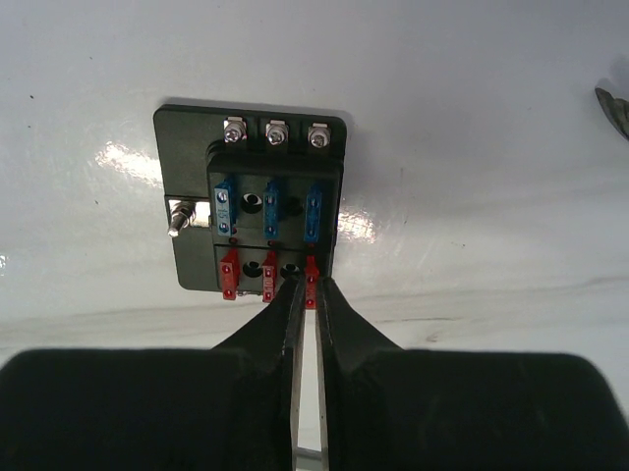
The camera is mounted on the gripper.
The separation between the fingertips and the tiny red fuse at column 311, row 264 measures 0.8 cm.
